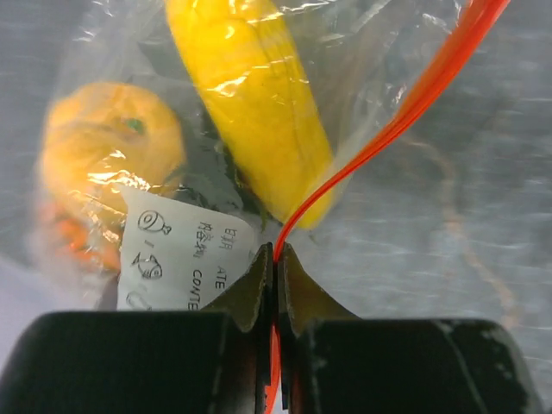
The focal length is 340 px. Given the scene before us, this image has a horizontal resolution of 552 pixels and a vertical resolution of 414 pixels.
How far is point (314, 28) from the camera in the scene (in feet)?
0.676

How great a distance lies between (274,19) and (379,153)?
0.341ft

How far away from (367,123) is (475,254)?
0.372 feet

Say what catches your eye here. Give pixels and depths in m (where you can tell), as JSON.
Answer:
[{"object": "clear plastic bag", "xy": [371, 52]}, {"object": "zip-top bag", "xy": [371, 86], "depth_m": 0.208}]

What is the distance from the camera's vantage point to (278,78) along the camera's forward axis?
0.542 ft

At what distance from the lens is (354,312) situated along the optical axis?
276mm

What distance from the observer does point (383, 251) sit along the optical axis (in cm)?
24.7

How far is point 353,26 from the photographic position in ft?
0.652

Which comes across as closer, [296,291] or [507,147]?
[296,291]

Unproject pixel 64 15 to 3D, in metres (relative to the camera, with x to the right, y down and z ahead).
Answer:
(-0.171, -0.152, 0.264)

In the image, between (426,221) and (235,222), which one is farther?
(426,221)

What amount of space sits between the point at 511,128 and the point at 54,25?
34.0cm

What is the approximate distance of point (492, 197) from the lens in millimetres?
208

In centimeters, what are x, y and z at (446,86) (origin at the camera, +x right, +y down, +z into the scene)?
(9.3, -6.9, 18.9)

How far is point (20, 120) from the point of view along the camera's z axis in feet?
1.067

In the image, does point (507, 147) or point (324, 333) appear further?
point (507, 147)

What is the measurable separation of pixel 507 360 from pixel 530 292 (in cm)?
24.3

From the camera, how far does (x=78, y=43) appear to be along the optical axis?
269mm
